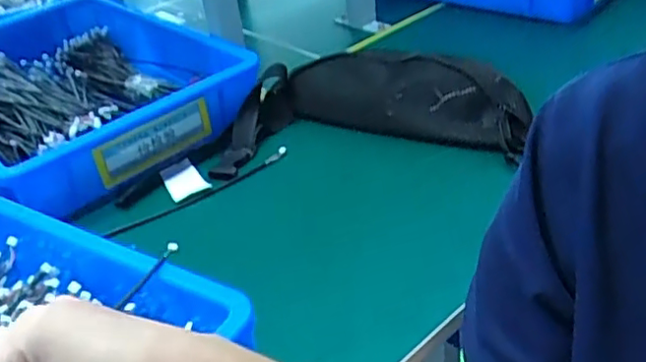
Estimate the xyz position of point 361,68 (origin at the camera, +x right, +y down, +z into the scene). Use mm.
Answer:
(42, -122, 674)

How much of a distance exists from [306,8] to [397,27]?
232 mm

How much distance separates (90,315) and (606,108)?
252mm

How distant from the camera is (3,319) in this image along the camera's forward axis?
424 mm

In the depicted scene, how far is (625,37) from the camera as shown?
0.873m

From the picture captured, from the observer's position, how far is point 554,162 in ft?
0.957

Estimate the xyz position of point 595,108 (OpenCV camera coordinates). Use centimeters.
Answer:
(12.2, -3.2, 27.9)

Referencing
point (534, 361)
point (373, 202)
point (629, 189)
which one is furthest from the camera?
point (373, 202)

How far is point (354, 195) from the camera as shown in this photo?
71.5 cm

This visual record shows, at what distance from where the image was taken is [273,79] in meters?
0.700

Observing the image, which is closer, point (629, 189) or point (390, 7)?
point (629, 189)

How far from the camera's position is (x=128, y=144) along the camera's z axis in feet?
2.053

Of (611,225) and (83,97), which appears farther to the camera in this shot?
(83,97)

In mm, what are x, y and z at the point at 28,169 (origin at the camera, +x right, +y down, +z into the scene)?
(-264, -10, 556)

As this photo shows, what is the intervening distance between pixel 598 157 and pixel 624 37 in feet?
2.300

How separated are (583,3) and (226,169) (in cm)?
54.9

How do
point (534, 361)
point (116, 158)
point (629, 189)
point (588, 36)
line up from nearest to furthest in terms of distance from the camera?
1. point (629, 189)
2. point (534, 361)
3. point (116, 158)
4. point (588, 36)

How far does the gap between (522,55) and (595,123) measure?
0.599m

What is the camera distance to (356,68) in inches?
27.31

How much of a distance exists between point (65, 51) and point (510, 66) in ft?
2.142

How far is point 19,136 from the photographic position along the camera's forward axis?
0.686 m

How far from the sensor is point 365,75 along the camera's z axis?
26.14 inches
